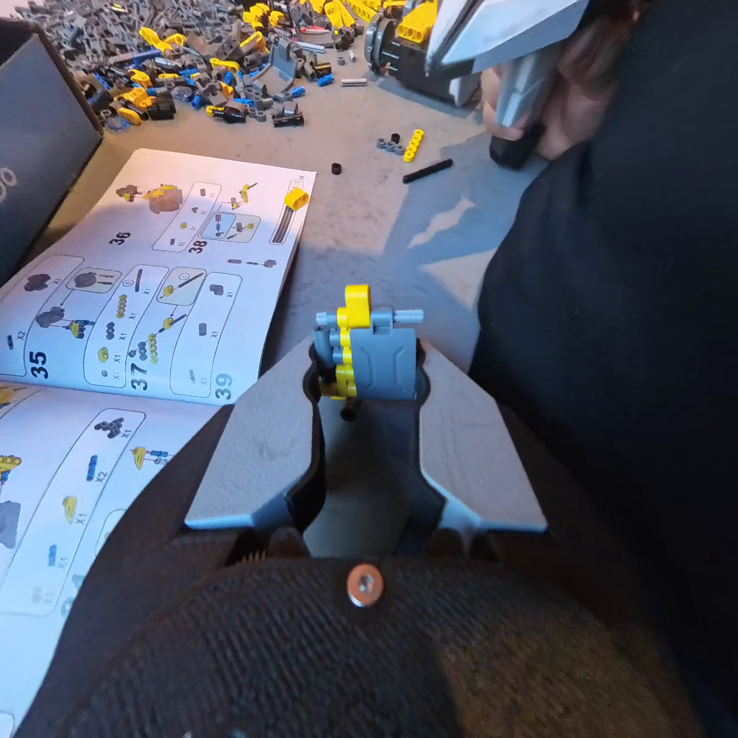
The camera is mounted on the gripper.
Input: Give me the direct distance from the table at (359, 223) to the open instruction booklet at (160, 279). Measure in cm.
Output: about 12.4 cm
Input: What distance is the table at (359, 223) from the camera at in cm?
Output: about 20.9 cm
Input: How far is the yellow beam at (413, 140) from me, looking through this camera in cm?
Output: about 24.6 cm
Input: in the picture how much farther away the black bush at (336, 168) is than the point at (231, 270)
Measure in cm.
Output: about 5.8 cm
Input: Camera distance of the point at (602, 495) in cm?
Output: about 12.3 cm
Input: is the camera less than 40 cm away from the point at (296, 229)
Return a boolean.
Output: true
